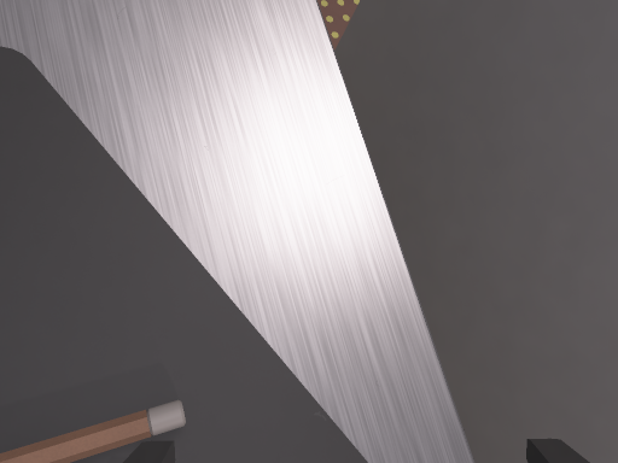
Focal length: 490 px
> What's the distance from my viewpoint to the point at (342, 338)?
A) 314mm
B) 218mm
B) 218mm
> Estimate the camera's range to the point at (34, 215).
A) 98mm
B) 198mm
B) 198mm
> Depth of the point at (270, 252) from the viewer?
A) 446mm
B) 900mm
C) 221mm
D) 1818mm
C) 221mm
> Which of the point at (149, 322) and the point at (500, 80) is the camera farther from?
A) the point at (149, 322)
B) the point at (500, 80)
B) the point at (500, 80)
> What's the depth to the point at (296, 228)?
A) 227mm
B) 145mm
A) 227mm
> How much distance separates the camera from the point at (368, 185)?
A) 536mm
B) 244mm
B) 244mm
